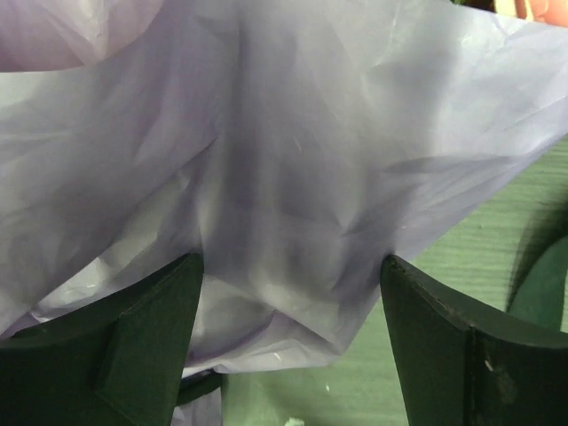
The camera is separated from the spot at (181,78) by 13.3 cm.
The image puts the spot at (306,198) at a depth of 13.9 cm.
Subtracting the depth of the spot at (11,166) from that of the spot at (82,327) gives -4.5 cm.
